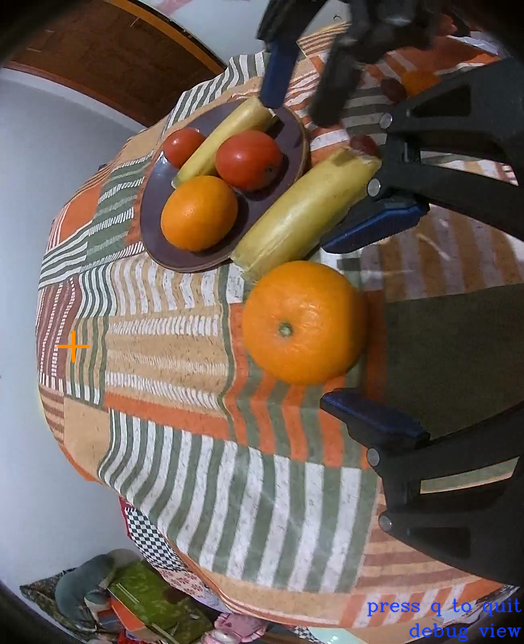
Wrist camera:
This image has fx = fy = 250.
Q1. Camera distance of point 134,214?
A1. 288 mm

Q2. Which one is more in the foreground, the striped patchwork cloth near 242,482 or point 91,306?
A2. The striped patchwork cloth near 242,482

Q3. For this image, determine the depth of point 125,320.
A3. 254 mm

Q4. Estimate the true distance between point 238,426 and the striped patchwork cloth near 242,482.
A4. 46 mm

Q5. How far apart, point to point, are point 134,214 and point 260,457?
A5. 327 mm

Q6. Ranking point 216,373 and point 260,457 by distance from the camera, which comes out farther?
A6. Point 216,373

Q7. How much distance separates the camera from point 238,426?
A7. 172 mm

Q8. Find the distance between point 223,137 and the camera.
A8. 162 mm

